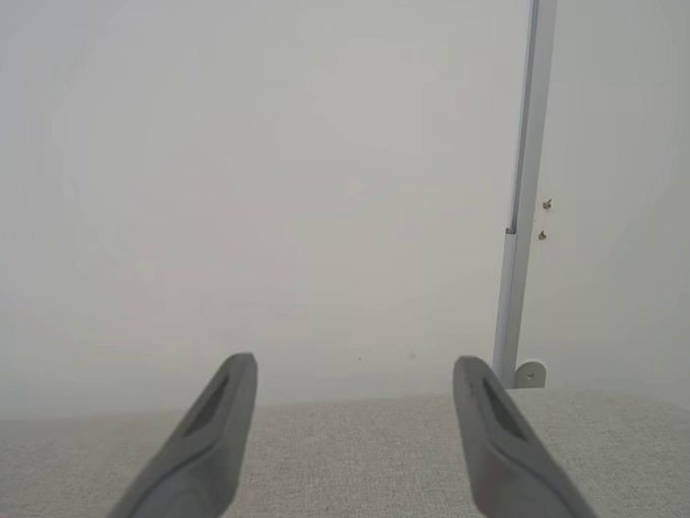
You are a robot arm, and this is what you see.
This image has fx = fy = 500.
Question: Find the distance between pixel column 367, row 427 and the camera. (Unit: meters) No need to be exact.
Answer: 0.40 m

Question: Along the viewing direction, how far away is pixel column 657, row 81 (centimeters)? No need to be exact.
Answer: 56 cm

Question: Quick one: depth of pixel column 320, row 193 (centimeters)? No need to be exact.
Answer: 53 cm

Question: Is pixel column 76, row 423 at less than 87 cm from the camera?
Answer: yep

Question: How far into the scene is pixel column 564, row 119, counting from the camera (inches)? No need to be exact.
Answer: 22 in

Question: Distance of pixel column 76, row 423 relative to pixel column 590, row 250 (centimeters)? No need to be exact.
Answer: 59 cm

